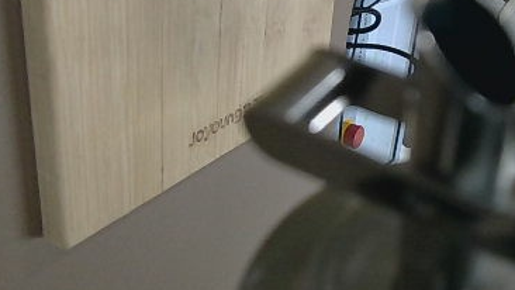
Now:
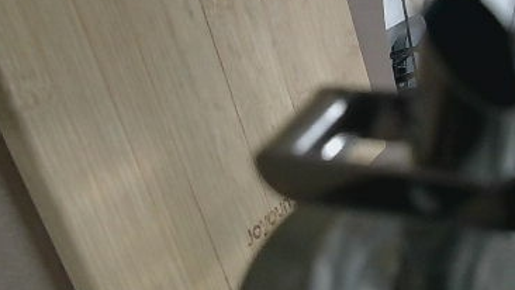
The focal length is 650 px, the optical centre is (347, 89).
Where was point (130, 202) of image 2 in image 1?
[109, 77]
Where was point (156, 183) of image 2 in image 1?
[136, 67]
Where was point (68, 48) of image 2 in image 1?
out of view
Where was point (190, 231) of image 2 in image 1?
[148, 119]
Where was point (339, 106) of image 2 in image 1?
moved
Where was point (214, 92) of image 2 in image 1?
[208, 0]
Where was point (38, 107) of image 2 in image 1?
out of view
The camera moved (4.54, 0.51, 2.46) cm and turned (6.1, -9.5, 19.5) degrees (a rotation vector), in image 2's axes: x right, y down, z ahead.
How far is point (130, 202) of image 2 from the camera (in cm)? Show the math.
Match in image 1: (109, 77)
Lens distortion: small
Without the rotation = (109, 77) rotated by (-6.1, 9.5, -19.5) degrees = (242, 204)
Parallax in x = 242 - 130 = 112 px
Pixels from centre = 242 - 347 = -105 px
Depth = (focal length * move right - pixels from centre * move ahead) / parallax = (650 * 4.54 - (-105) * 2.46) / 112 = (2951 - (-258.3)) / 112 = 3209.3 / 112 = 28.7 cm
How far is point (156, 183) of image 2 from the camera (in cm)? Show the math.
Match in image 1: (136, 67)
Lens distortion: small
Without the rotation = (136, 67) rotated by (-6.1, 9.5, -19.5) degrees = (263, 186)
Parallax in x = 263 - 156 = 107 px
Pixels from centre = 263 - 347 = -84 px
Depth = (focal length * move right - pixels from centre * move ahead) / parallax = (650 * 4.54 - (-84) * 2.46) / 107 = (2951 - (-206.64)) / 107 = 3157.64 / 107 = 29.5 cm
